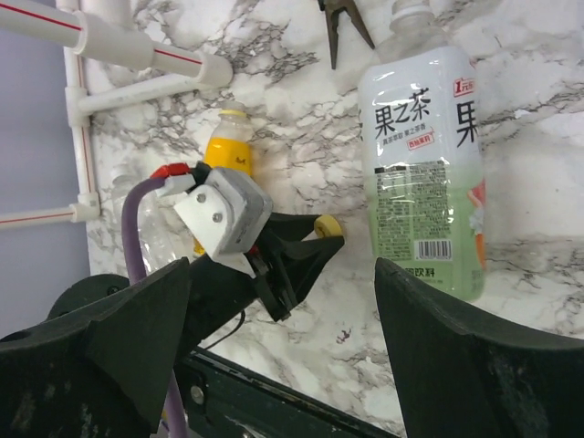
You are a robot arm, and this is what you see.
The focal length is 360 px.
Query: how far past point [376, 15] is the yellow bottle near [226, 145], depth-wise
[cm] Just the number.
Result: 6.9
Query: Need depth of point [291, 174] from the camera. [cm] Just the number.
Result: 39.8
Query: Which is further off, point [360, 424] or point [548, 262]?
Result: point [360, 424]
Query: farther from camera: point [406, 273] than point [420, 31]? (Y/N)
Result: N.
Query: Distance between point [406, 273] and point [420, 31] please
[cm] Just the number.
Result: 21.8
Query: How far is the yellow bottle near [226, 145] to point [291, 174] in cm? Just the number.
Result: 7.7
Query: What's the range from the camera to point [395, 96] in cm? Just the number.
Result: 24.5
